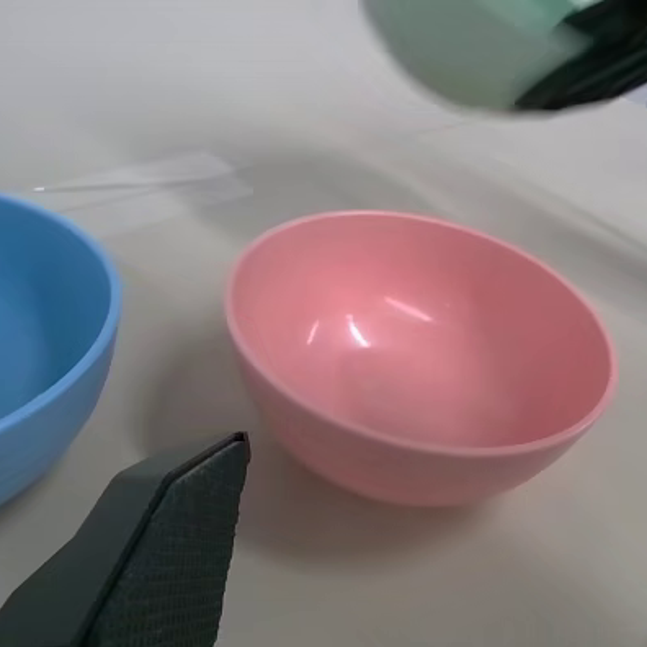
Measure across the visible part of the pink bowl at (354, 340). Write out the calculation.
Real span ≈ 11.8 cm
Opposite edges: (226, 296), (592, 424)
Span in the image = √((592 − 226)² + (424 − 296)²) = 388 px
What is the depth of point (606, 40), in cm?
24.4
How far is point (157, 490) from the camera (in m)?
0.074
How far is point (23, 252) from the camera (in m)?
0.228
